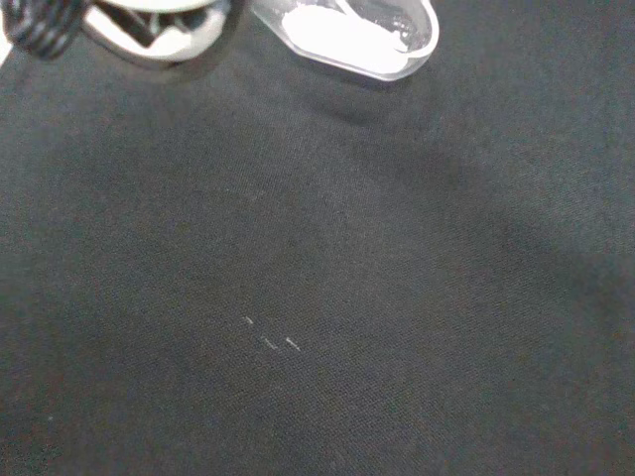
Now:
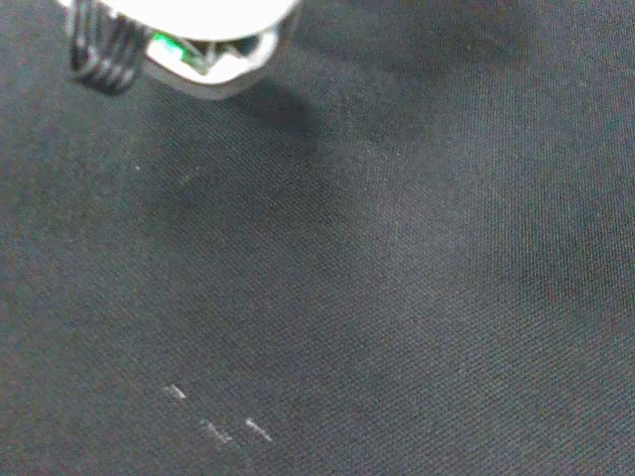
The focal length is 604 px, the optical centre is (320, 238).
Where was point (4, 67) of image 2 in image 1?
[150, 124]
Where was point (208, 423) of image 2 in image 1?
[265, 338]
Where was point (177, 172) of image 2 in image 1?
[251, 193]
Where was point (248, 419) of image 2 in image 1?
[287, 338]
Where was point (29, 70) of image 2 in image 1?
[164, 126]
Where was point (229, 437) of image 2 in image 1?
[276, 347]
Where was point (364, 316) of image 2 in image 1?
[357, 287]
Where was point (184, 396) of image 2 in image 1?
[252, 322]
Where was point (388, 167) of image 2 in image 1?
[380, 196]
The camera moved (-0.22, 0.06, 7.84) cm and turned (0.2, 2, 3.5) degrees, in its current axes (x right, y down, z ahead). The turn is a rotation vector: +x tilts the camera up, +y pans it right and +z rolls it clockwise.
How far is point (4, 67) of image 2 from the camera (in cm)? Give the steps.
Same point in image 1: (150, 124)
Lens distortion: small
Corrected for the turn = (150, 124) rotated by (-0.2, -2, -3.5) degrees = (120, 136)
Parallax in x = 120 − 4 = 116 px
Pixels from centre = 120 − 320 = -200 px
Depth = (focal length × move right − pixels from centre × move ahead) ÷ parallax = (604 × (-0.22) − (-200) × 7.84) ÷ 116 = (-132.88 − (-1568)) ÷ 116 = 1435.12 ÷ 116 = 12.4 cm
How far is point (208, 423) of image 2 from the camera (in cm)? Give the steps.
Same point in image 1: (265, 338)
Lens distortion: small
Corrected for the turn = (265, 338) rotated by (-0.2, -2, -3.5) degrees = (250, 344)
Parallax in y = 344 − 423 = -79 px
Pixels from centre = 344 − 238 = 106 px
Depth = (focal length × move down − pixels from centre × move ahead) ÷ parallax = (604 × 0.06 − 106 × 7.84) ÷ (-79) = (36.24 − 831.04) ÷ (-79) = -794.8 ÷ (-79) = 10.1 cm
